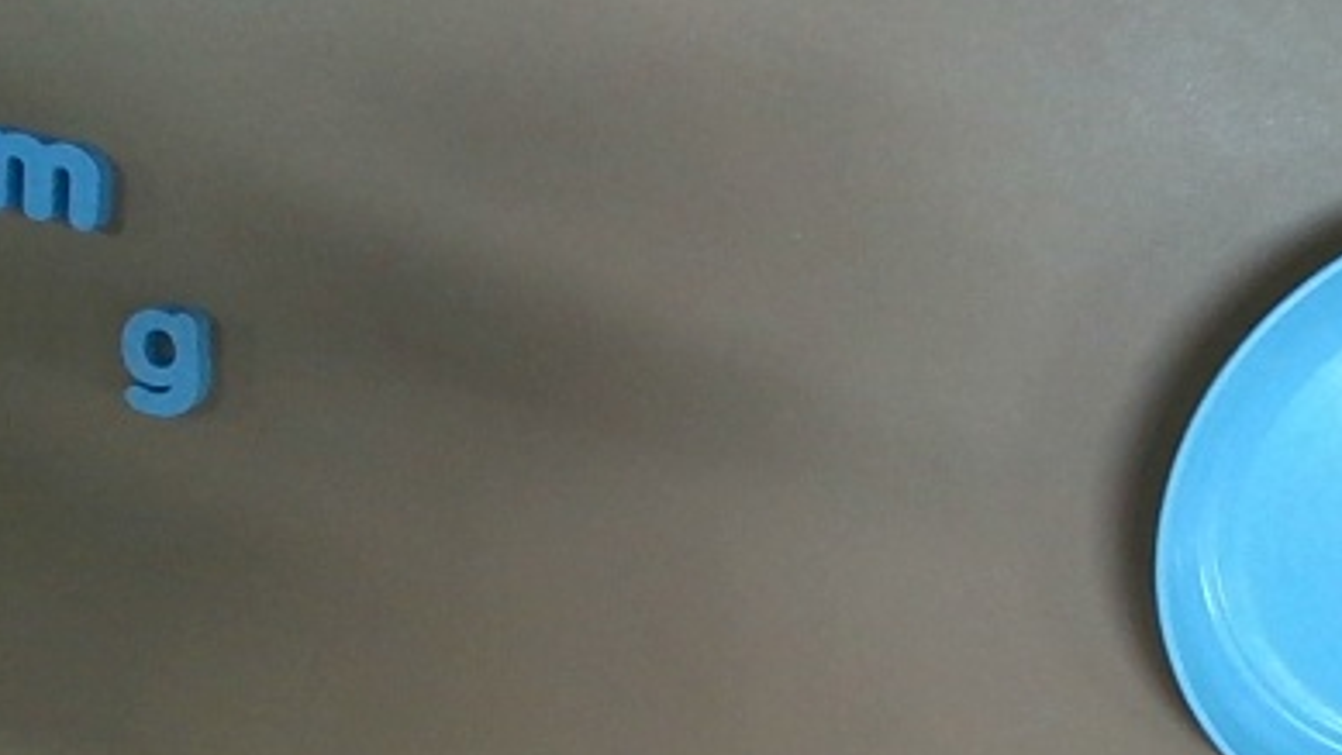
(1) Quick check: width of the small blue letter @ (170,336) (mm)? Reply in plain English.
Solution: Just about 27mm.
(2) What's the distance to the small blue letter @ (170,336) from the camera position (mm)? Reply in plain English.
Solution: It's about 394mm away.
